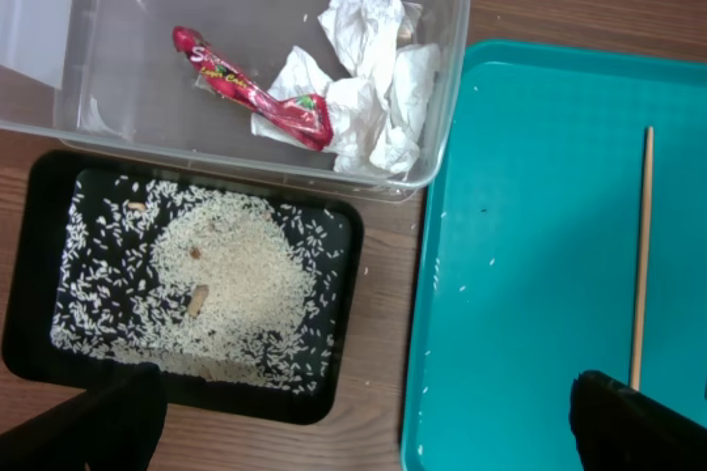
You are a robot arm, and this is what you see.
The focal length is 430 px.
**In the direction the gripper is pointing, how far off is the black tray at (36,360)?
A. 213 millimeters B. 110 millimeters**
A

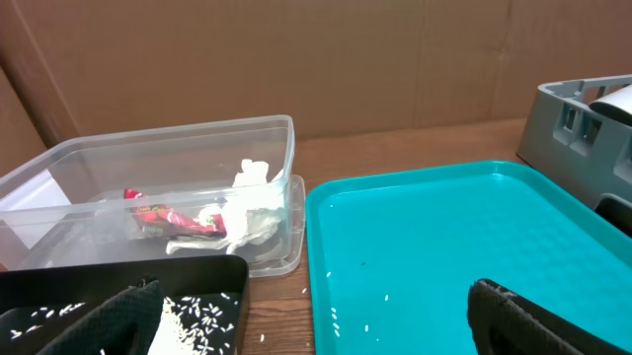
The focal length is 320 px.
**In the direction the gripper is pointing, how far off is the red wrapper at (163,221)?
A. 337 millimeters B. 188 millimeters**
B

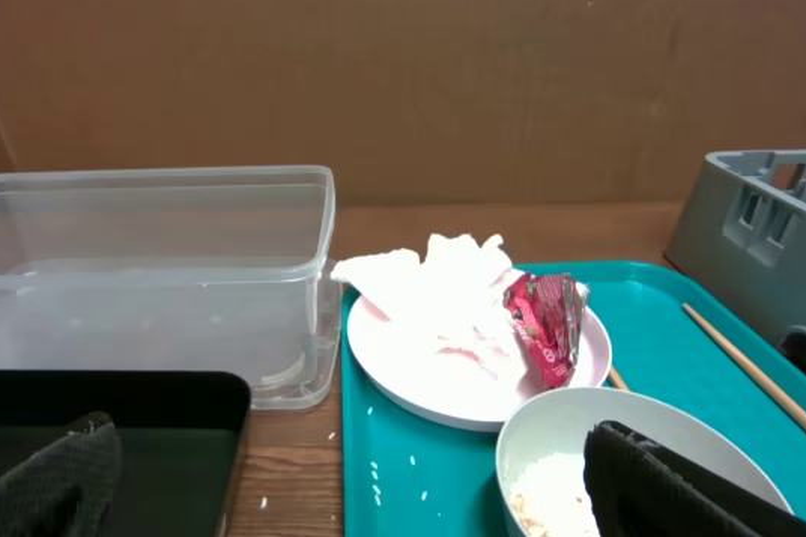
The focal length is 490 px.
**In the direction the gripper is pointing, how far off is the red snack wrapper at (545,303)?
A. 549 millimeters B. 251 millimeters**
B

